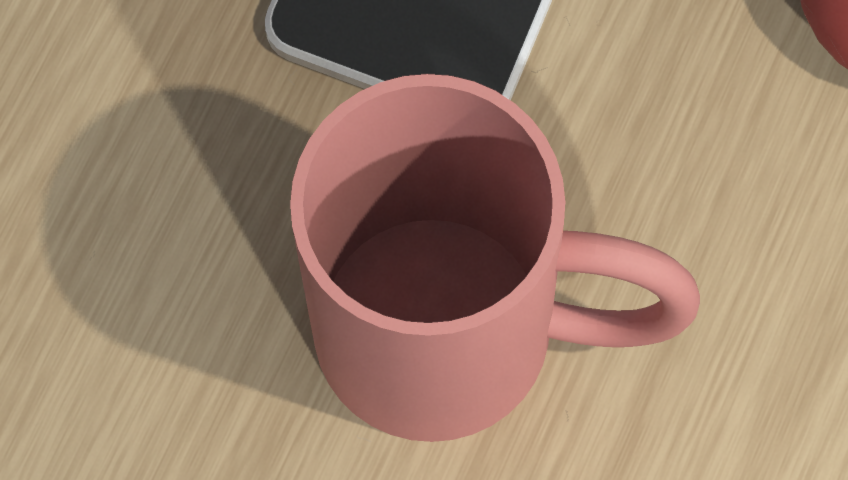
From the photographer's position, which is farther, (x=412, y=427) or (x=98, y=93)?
(x=98, y=93)

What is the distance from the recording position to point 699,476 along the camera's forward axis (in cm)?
72.4

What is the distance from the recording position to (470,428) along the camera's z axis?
2.364ft

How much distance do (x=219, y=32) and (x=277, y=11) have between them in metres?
0.019

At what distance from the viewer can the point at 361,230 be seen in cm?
72.9

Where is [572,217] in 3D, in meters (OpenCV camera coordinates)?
(0.042, -0.006, 0.746)

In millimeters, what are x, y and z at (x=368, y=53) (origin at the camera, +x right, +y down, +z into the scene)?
(-16, -53, 753)

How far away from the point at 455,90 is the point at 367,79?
112 mm

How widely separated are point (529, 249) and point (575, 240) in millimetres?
68

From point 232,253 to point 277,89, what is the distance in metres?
0.050

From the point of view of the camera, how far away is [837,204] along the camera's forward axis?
747mm

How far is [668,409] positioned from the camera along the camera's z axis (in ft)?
2.394

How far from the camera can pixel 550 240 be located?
2.068 ft

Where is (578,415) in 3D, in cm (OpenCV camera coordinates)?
(4.2, 4.8, 72.9)

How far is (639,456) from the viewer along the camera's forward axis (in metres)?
0.726

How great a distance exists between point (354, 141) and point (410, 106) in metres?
0.017

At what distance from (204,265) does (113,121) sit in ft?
0.166

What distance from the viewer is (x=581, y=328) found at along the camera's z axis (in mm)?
706

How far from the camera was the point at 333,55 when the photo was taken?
0.753 m
